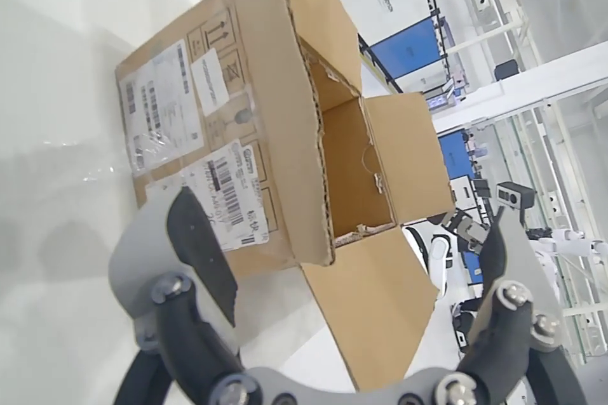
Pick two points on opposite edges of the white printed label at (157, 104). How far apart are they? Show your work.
Physical size ≈ 9.5 cm
Edges: (149, 61), (169, 160)
Apparent size = √((169 − 149)² + (160 − 61)²) = 101 px
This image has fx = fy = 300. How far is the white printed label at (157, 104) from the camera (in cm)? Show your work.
Depth = focal length × physical size / apparent size = 300 × 9.5 / 101 = 28.2 cm
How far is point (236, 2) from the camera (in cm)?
22.4
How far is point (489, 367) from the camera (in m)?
0.067
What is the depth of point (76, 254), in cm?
22.7
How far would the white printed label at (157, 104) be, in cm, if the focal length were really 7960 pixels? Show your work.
Depth = focal length × physical size / apparent size = 7960 × 9.5 / 101 = 748.7 cm
